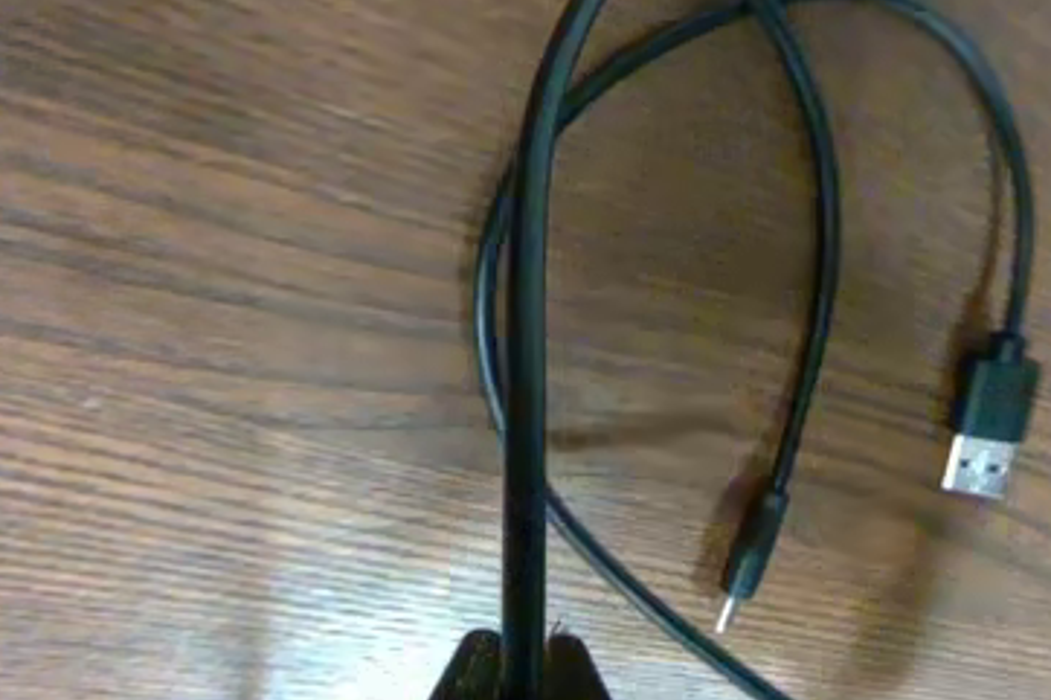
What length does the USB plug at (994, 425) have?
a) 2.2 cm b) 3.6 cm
b
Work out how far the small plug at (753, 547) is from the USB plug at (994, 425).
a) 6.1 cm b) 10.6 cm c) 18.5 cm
a
